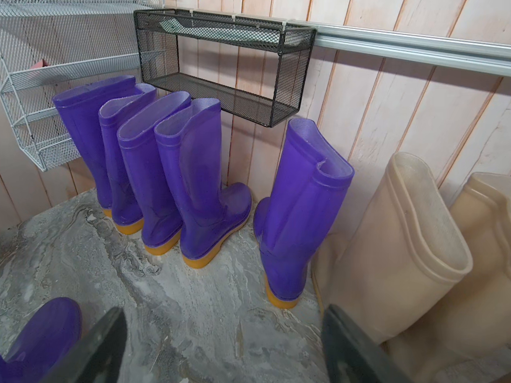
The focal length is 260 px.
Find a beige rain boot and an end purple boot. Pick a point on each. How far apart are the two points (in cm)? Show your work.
Beige rain boot: at (405, 260), depth ~ 23.9 cm
End purple boot: at (295, 215), depth ~ 33.3 cm
Gap in the image plane ~ 8.2 cm
Depth gap = 33.3 - 23.9 = 9.4 cm
Total distance = sqrt(gap in the image plane**2 + depth gap**2) = sqrt(8.2**2 + 9.4**2) = 12.5 cm
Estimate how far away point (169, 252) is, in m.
0.532
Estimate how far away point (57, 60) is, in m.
0.559
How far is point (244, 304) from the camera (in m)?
0.448
